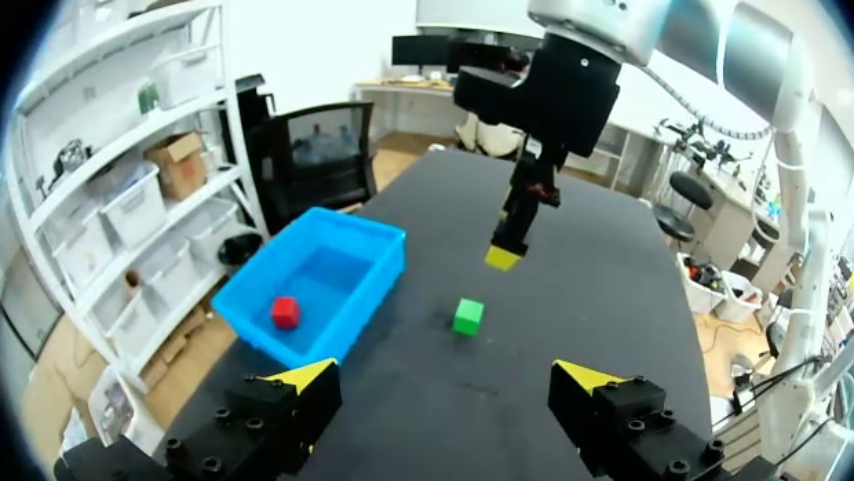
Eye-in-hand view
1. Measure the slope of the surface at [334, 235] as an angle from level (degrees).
90
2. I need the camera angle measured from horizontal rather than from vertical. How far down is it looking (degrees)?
37
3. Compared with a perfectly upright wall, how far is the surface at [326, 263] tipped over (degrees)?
88
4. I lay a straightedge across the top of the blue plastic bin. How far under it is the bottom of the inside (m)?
0.068
